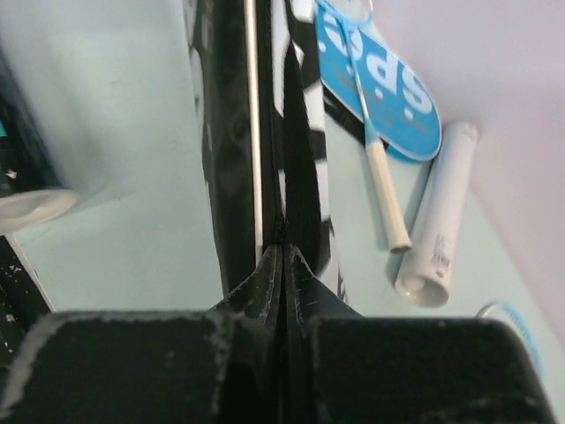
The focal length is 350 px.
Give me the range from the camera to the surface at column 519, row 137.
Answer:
62.2 cm
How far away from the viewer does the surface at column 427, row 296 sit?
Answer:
44.7 cm
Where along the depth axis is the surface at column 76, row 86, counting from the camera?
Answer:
30.5 cm
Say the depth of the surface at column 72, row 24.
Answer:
32.2 cm
